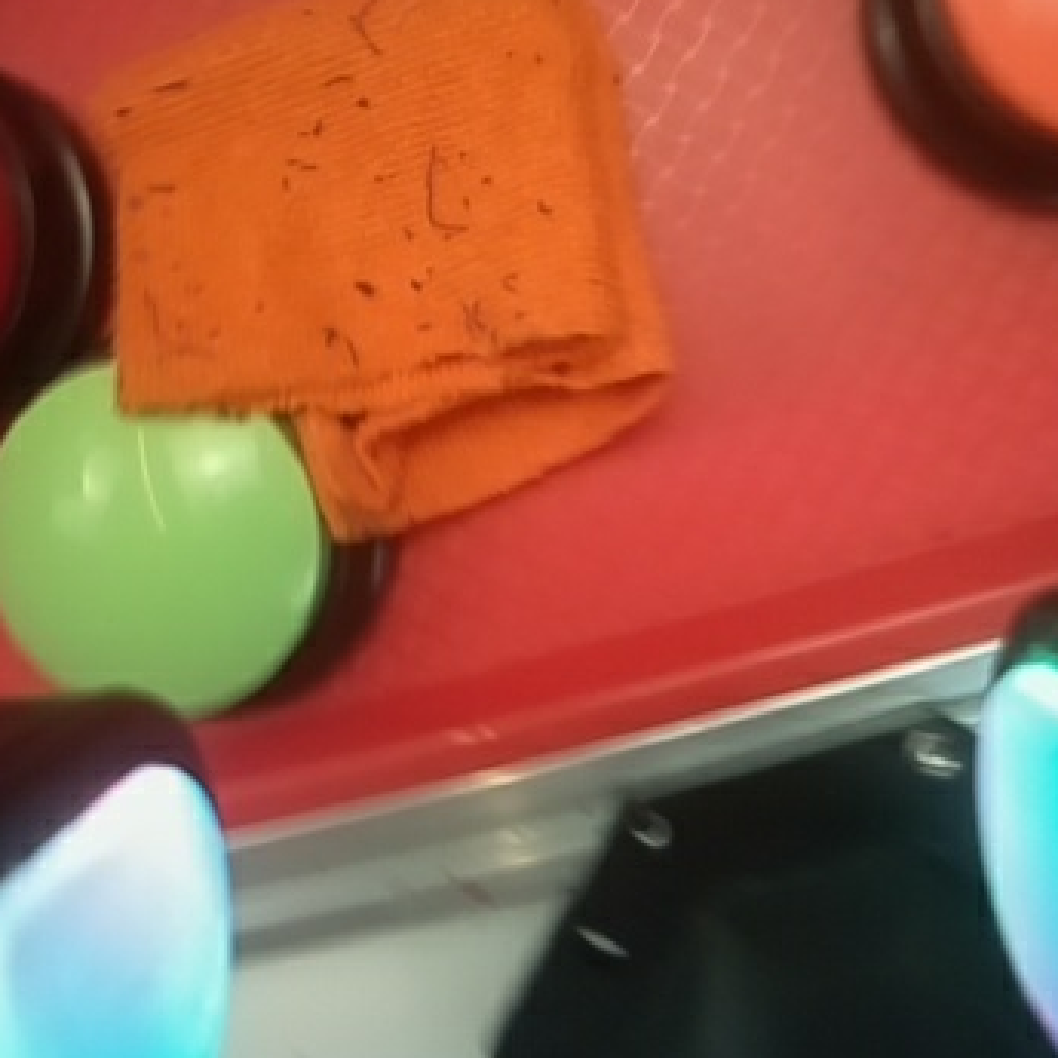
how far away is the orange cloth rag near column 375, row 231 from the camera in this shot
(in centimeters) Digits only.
21
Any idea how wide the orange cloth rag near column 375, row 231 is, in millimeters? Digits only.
104
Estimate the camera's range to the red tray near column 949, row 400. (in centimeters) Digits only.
22
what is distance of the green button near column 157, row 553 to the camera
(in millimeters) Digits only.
191
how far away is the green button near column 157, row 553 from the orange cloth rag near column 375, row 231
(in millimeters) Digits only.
76
